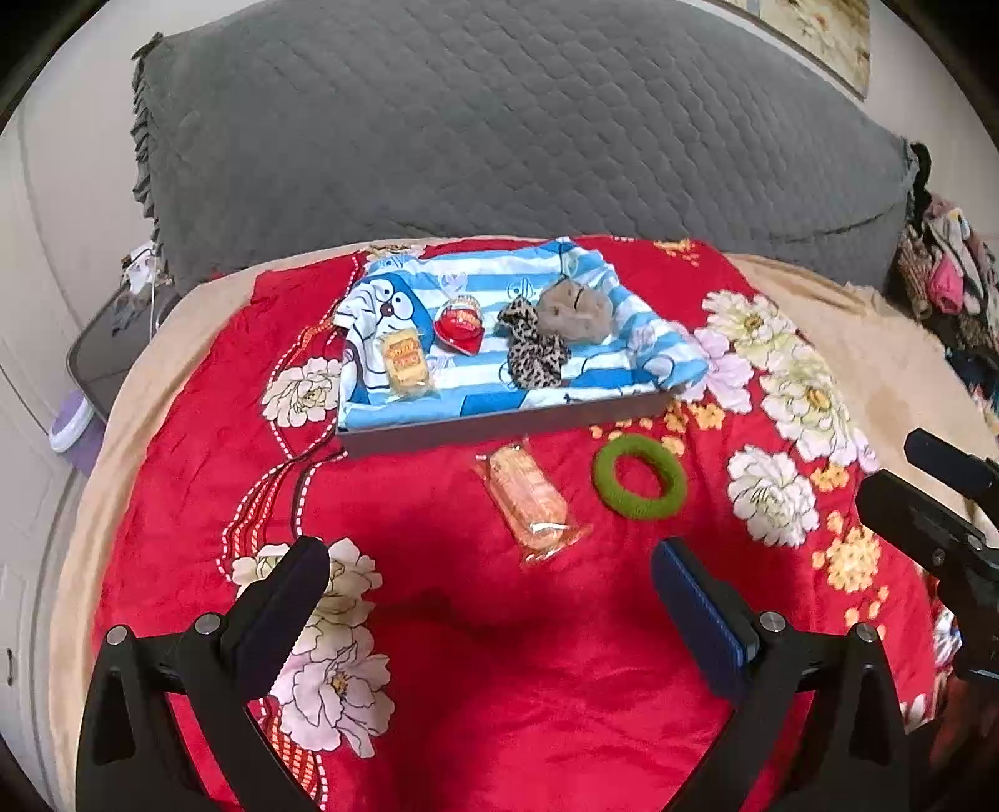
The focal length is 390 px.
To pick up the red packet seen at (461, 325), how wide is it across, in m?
0.051 m
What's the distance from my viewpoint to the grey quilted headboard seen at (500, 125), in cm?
51.0 cm
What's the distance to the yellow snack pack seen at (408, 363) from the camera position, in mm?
363 mm
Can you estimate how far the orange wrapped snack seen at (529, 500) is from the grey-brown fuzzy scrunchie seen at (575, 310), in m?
0.210 m
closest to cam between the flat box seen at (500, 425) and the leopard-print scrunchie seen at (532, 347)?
the flat box
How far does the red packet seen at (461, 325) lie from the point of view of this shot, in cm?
37.9 cm
